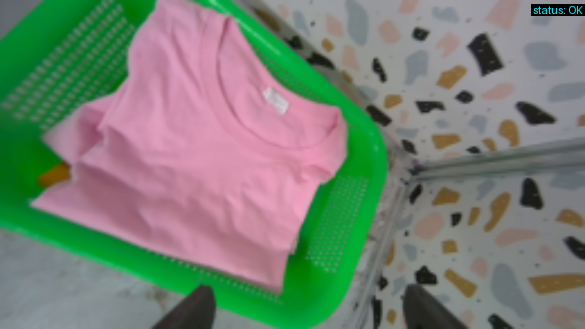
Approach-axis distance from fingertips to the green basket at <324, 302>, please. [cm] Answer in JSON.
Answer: {"value_cm": 10.6}
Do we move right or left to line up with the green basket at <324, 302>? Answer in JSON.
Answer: {"value": "right"}
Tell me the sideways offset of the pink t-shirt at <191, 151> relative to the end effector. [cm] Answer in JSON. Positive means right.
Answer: {"right_cm": -13.6}
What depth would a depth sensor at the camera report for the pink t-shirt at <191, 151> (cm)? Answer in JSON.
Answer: {"value_cm": 24.8}
